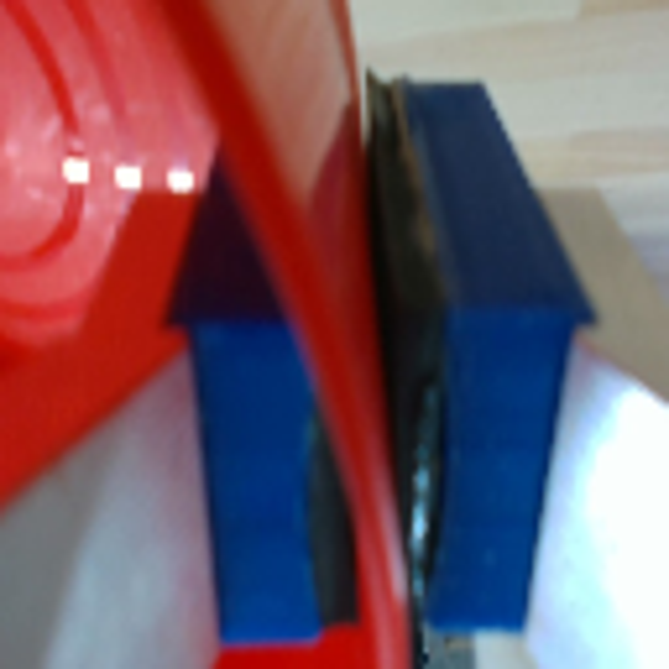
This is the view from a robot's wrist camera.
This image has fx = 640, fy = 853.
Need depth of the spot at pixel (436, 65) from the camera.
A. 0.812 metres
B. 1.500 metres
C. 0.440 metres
C. 0.440 metres
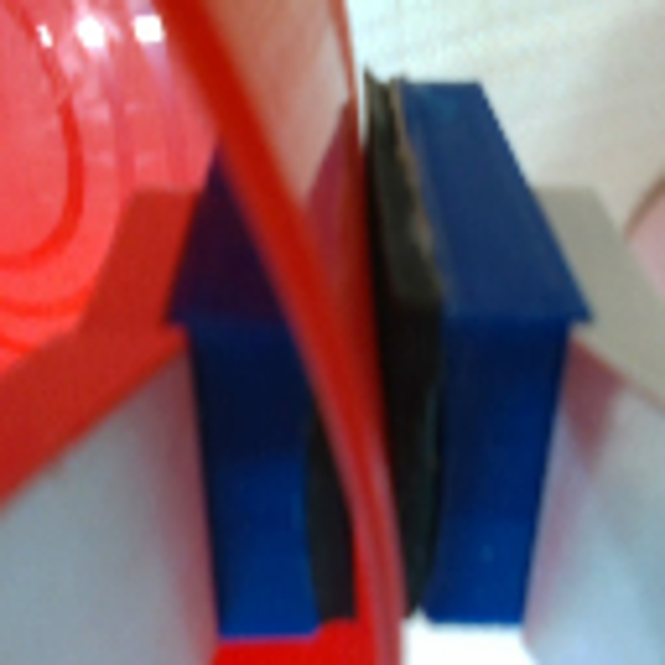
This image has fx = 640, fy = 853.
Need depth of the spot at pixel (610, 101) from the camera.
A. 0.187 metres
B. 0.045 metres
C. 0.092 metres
A. 0.187 metres
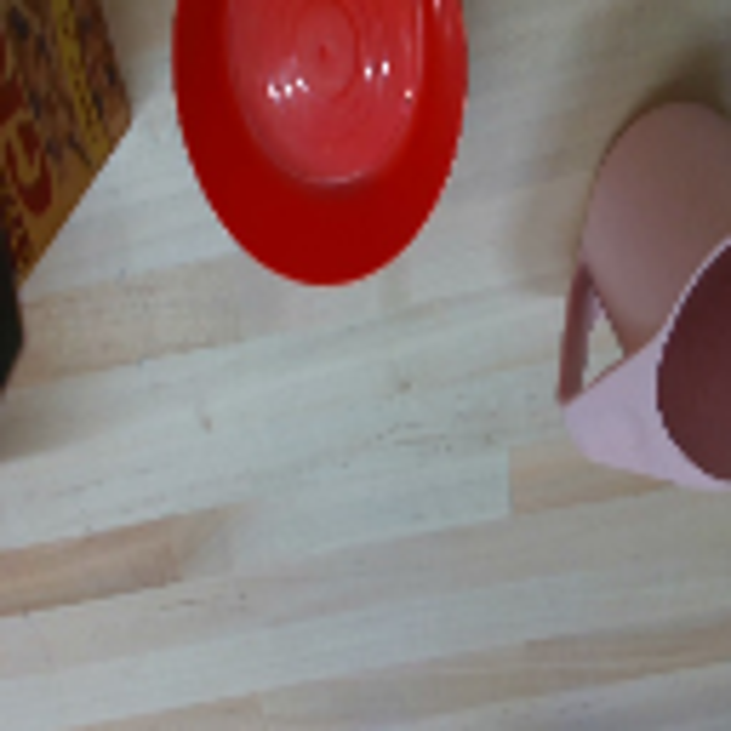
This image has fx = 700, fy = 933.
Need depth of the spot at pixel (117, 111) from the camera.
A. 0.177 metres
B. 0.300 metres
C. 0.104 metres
B. 0.300 metres
